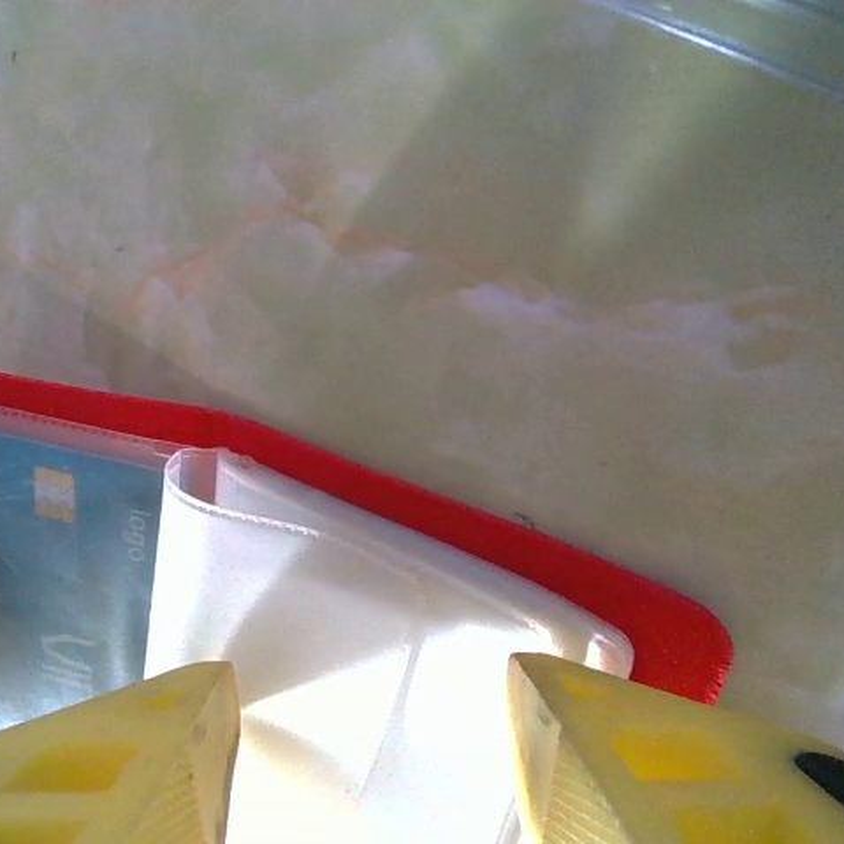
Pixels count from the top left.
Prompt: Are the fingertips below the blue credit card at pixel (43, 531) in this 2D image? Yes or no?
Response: Yes.

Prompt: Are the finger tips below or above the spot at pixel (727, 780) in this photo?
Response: In the photo, the finger tips are above the spot at pixel (727, 780).

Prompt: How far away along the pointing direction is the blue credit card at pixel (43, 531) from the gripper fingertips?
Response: Counting only the direction the gripper points, the blue credit card at pixel (43, 531) is ahead of the jaw tips by 44 mm.

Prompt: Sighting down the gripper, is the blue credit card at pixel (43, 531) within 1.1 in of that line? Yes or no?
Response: No.

